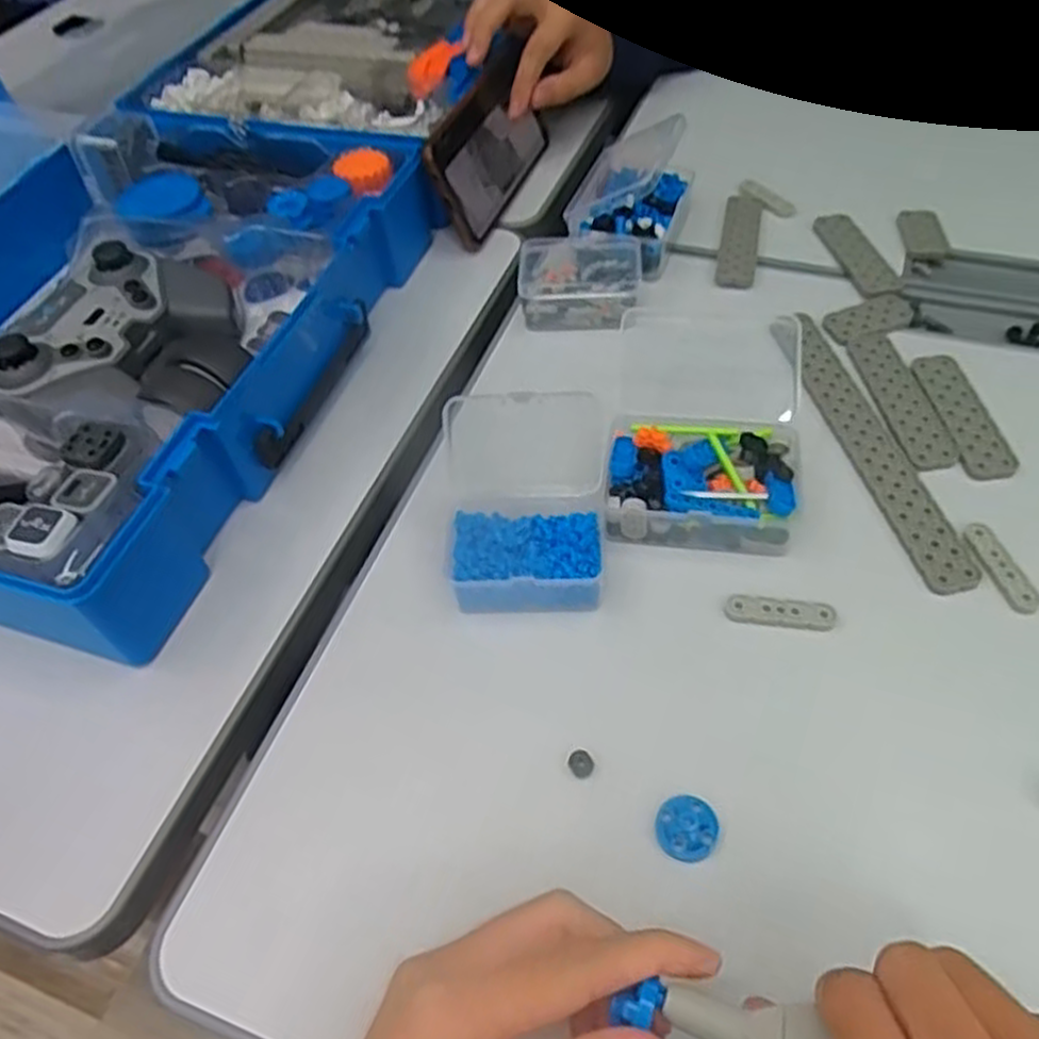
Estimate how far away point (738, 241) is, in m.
0.56
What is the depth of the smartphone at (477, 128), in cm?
59.4
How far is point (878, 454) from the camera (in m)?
0.44
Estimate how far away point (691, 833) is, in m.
0.33
